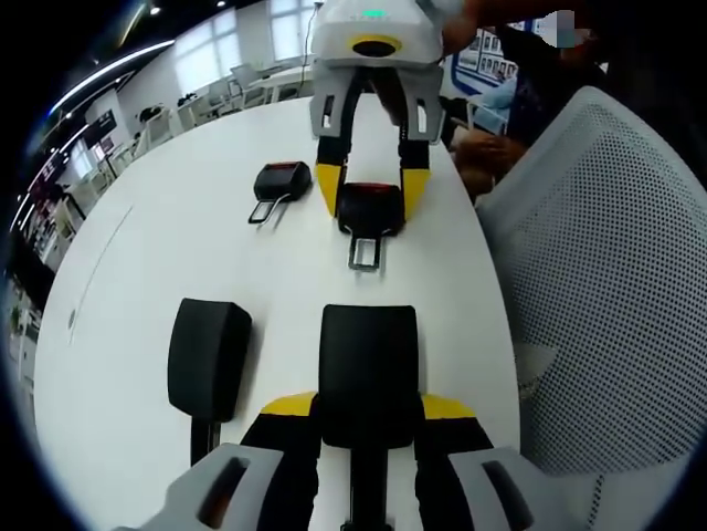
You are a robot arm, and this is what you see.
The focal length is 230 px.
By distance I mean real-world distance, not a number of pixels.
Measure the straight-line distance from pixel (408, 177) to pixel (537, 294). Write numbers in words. Fourteen centimetres.
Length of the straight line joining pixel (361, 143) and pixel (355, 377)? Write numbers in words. Thirty centimetres.
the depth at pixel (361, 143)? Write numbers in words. Twenty-nine centimetres.
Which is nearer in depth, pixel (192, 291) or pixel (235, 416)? Pixel (235, 416).
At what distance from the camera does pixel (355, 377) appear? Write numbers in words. Ten centimetres.
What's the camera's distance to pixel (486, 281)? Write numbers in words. Seventeen centimetres.
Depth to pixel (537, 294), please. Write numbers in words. Fifteen centimetres.
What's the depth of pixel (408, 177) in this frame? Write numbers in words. Seventeen centimetres.
